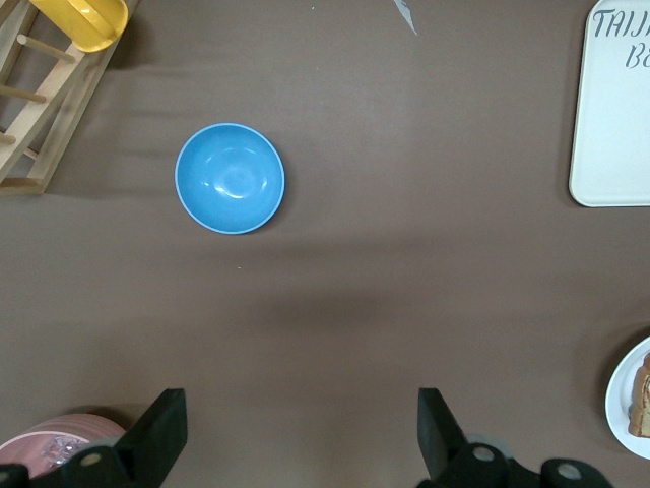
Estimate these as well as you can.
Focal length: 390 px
> Given the spot at (120, 387) and the spot at (520, 104), return the one closer to the camera.
The spot at (520, 104)
> How far away does the spot at (547, 178) sit from the point where this was shot? Roughly is fine.
533 millimeters
> Estimate depth: the spot at (492, 58). Roughly is fine.
501 millimeters
> Report the depth value at the spot at (228, 395). Roughly is fine.
594 millimeters
